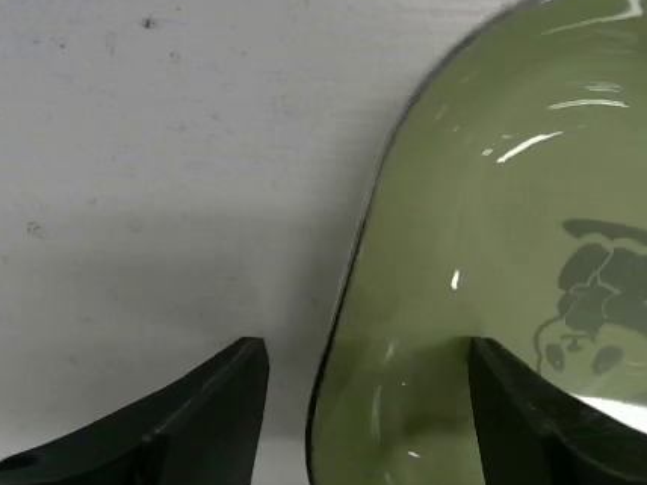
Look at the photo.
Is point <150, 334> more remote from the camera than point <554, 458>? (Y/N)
Y
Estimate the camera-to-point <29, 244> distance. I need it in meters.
0.151
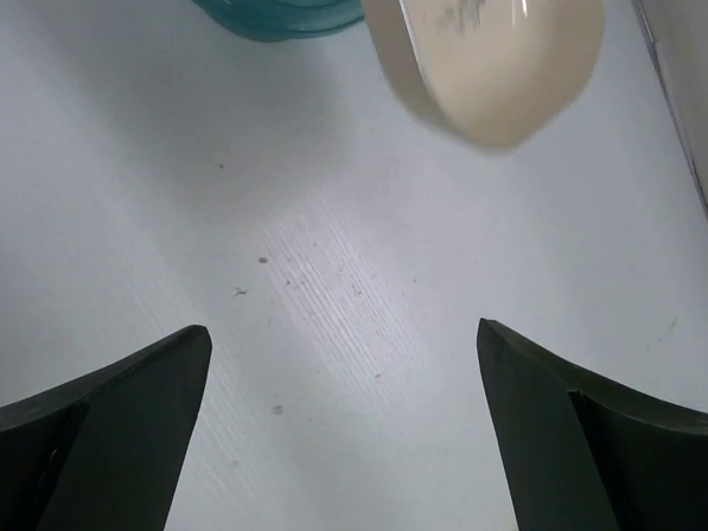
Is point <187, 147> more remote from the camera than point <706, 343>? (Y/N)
N
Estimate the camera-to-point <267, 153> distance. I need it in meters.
0.337
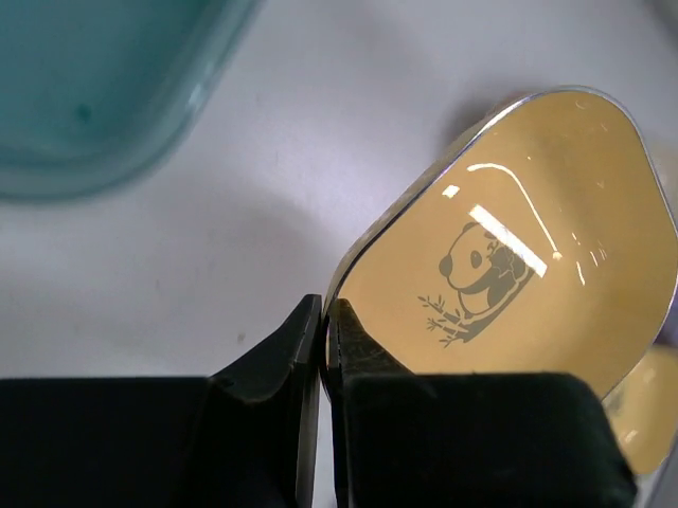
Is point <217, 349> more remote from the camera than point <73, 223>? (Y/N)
Y
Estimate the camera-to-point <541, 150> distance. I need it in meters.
0.158
